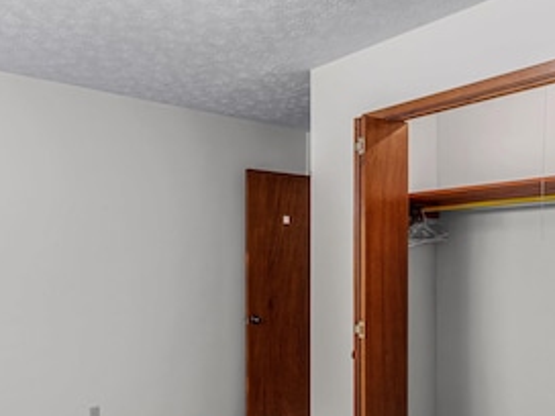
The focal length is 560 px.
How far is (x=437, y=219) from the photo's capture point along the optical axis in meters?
3.92

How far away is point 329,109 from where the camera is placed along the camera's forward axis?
3.38m

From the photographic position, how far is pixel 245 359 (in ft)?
13.9

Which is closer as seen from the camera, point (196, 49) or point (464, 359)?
point (196, 49)

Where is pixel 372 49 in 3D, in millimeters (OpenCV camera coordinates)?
(443, -807, 3183)

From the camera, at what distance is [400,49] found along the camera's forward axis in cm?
306

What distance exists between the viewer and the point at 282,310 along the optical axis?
445 cm

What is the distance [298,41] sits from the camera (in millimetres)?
3022

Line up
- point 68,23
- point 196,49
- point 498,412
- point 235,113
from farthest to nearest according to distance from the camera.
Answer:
point 235,113 > point 498,412 > point 196,49 > point 68,23

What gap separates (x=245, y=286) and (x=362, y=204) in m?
1.65

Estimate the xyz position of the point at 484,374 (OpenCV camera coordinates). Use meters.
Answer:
(1.19, 1.02, 3.69)

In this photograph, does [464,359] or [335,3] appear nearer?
[335,3]

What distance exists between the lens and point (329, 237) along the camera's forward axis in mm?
3329

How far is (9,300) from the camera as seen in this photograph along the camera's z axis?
299 centimetres

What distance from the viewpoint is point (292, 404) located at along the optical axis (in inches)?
174

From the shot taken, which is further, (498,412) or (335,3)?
(498,412)

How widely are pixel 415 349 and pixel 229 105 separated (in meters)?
2.05

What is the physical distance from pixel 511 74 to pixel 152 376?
2.67 metres

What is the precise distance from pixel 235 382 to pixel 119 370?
103 centimetres

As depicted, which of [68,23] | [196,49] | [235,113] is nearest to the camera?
[68,23]

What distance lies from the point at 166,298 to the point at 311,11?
2112mm

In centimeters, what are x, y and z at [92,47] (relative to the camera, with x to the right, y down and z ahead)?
(-97, -83, 282)

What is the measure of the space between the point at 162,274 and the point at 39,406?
4.02 ft
